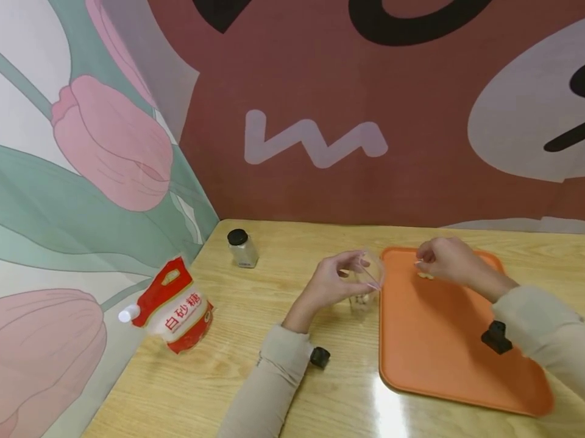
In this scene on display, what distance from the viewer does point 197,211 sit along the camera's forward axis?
736 mm

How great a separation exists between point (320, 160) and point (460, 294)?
0.382 m

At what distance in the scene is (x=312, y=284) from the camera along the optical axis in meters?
0.473

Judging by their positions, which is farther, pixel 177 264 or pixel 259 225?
pixel 259 225

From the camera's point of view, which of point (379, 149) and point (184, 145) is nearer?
point (379, 149)

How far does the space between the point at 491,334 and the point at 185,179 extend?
0.655 metres

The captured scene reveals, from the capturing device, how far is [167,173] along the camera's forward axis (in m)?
0.613

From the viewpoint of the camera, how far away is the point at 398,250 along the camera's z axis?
646 mm

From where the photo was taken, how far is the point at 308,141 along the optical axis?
560 millimetres

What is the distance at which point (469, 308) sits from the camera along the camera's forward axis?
1.703ft

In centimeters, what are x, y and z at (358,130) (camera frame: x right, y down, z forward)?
(11.9, -18.0, 53.0)

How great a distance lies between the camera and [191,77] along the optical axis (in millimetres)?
521

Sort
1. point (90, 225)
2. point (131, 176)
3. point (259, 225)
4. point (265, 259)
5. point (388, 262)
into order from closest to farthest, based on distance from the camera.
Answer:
point (90, 225) → point (131, 176) → point (388, 262) → point (265, 259) → point (259, 225)

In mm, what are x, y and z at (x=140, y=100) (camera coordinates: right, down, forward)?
(-295, -256, 546)

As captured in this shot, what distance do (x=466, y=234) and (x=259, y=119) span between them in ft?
1.692

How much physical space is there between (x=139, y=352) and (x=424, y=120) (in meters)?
0.711

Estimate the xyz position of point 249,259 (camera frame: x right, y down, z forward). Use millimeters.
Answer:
(-98, 102, 652)

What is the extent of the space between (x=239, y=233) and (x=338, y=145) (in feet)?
0.942

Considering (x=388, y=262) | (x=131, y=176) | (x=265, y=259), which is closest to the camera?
(x=131, y=176)

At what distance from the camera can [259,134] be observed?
579 millimetres

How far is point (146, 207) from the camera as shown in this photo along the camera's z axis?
0.558 metres

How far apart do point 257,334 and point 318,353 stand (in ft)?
0.463

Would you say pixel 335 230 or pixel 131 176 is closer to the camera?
pixel 131 176
